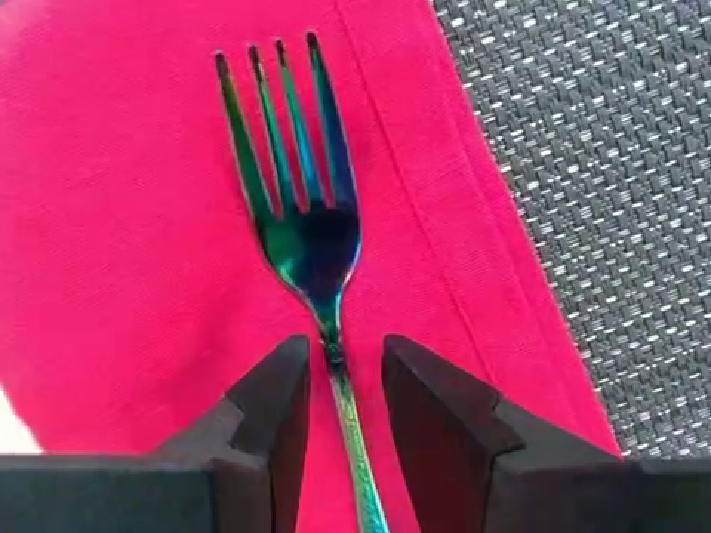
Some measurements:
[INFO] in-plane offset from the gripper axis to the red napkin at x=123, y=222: 51 mm to the left; 28 mm up
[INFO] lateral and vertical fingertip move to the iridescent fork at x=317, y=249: 7 mm to the left; 24 mm up
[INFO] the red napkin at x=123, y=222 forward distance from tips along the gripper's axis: 9 mm
